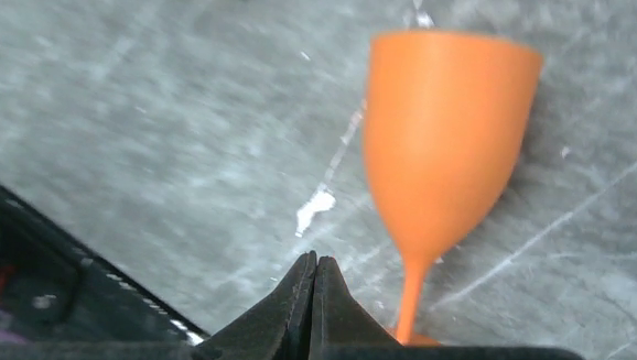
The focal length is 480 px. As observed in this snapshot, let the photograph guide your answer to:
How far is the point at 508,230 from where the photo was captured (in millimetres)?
273

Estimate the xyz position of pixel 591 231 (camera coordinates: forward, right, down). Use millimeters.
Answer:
(258, 152, 29)

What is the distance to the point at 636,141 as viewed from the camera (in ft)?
0.819

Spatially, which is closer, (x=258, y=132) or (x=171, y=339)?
(x=258, y=132)

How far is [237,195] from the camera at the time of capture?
13.06 inches

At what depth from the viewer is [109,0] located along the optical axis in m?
0.362

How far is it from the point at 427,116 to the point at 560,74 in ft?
0.341

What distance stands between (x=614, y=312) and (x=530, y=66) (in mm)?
149

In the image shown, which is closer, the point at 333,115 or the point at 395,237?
the point at 395,237

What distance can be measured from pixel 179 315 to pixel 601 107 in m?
0.310

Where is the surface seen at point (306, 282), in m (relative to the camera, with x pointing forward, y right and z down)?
(0.115, -0.003, 0.025)

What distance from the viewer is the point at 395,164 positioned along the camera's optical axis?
0.224m

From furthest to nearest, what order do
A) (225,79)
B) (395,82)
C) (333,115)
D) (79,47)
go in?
(79,47)
(225,79)
(333,115)
(395,82)

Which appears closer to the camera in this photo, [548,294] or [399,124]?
[399,124]

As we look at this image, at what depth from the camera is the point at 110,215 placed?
0.370 m

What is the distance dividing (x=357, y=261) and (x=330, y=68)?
124 millimetres

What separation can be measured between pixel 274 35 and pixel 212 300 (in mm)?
188

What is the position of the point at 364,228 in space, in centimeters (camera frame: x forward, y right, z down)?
(30.2, 2.9, 3.1)

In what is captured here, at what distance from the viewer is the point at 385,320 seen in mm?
299

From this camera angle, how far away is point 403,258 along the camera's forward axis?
0.246m

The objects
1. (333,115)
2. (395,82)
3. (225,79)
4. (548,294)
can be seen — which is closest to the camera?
(395,82)

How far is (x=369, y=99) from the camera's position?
0.786ft

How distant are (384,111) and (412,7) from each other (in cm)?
9.7
